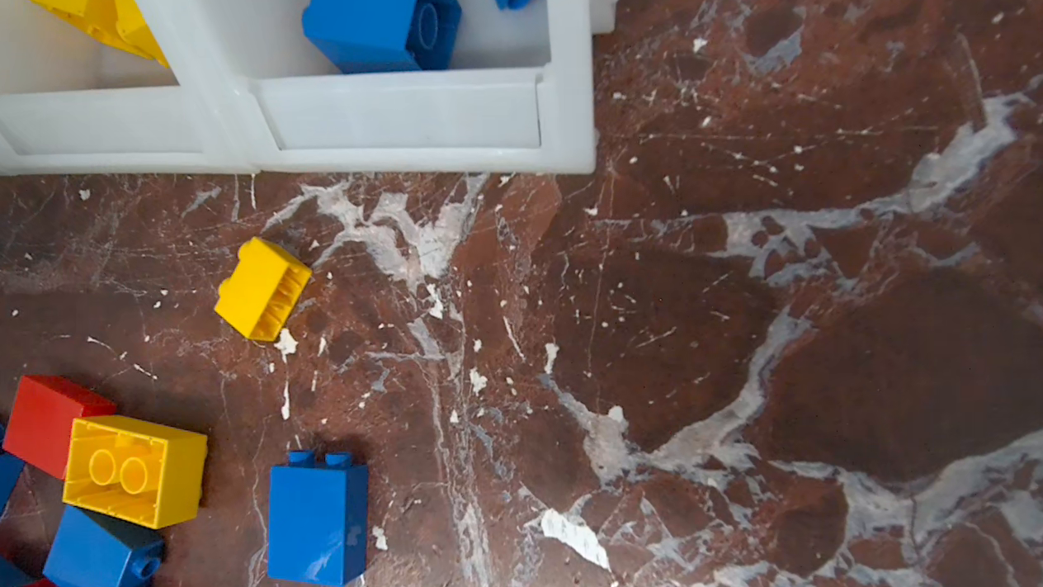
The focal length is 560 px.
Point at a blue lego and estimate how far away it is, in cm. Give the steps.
Pixel: (381, 20)
Edge pixels: (311, 1), (460, 18)
Span in the image = √((460 - 311)² + (18 - 1)²) = 150 px
Actual span ≈ 5.0 cm
Depth = focal length × actual span / span in the image = 560 × 5.0 / 150 = 18.7 cm
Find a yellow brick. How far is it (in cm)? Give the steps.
Pixel: (260, 292)
Edge pixels: (237, 331), (282, 249)
Span in the image = √((282 - 237)² + (331 - 249)²) = 94 px
Actual span ≈ 3.4 cm
Depth = focal length × actual span / span in the image = 560 × 3.4 / 94 = 20.3 cm
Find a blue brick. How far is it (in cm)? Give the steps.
Pixel: (106, 553)
Edge pixels: (51, 547), (150, 583)
Span in the image = √((150 - 51)² + (583 - 547)²) = 105 px
Actual span ≈ 4.4 cm
Depth = focal length × actual span / span in the image = 560 × 4.4 / 105 = 23.5 cm
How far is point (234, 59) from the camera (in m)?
0.171
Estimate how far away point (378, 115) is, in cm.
17.2
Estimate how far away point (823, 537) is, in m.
0.172
